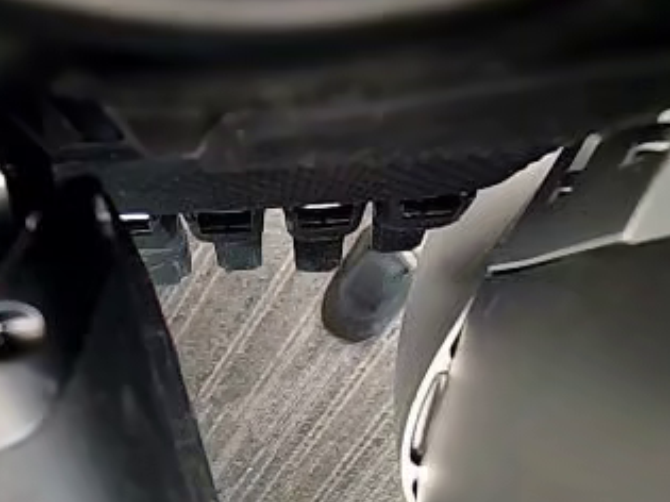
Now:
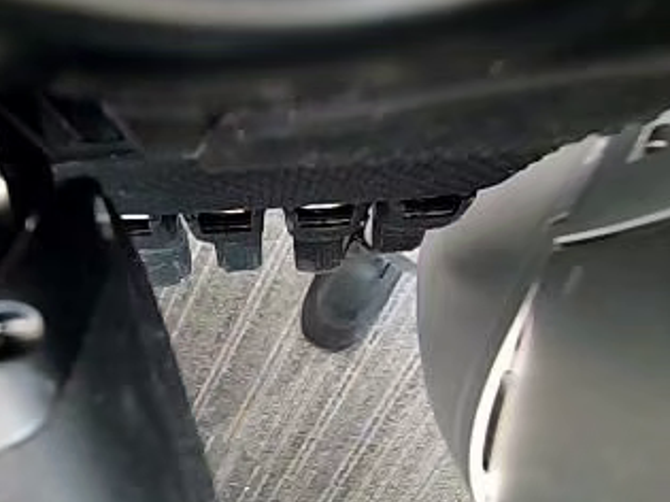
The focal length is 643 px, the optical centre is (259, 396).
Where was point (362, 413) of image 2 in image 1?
[372, 407]
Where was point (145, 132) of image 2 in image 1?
on the gripper
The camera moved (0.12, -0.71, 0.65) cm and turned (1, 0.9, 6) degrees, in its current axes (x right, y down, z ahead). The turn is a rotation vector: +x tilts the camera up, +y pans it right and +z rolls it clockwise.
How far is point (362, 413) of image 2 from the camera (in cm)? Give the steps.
Same point in image 1: (372, 407)
Lens distortion: small
Corrected for the turn = (372, 407) rotated by (-1, -0.9, -6) degrees = (363, 407)
Disparity in y = 407 - 413 = -6 px, too small to triangulate
Estimated depth ≈ 63.9 cm
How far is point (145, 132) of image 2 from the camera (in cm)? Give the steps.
Same point in image 1: it moves with the camera, so can't triangulate
Estimated depth ≈ 5.2 cm
